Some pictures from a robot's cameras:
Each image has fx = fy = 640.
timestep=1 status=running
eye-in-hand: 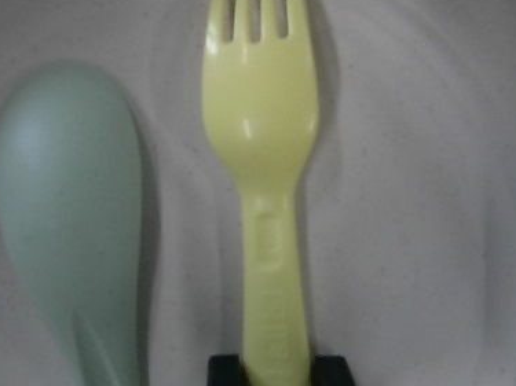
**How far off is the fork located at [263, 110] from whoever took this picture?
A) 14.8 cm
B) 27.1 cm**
A

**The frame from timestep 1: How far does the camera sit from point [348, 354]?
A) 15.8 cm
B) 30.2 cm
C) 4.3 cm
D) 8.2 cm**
A

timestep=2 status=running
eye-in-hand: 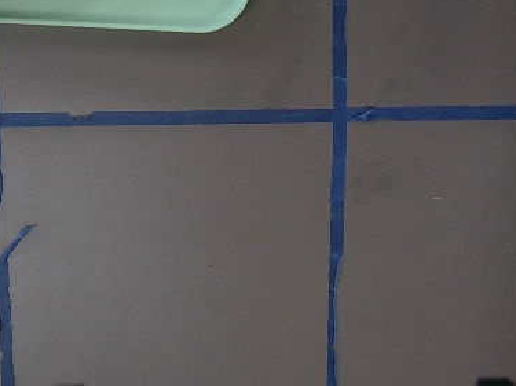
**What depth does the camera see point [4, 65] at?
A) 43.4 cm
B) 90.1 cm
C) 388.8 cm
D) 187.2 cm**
A

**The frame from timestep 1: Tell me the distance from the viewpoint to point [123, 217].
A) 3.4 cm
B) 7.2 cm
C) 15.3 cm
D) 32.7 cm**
C

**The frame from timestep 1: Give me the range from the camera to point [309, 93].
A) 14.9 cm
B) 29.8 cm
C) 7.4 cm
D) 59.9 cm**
A

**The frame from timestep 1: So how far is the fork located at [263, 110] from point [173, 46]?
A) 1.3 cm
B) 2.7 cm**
B

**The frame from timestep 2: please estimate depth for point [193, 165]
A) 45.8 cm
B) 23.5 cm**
A

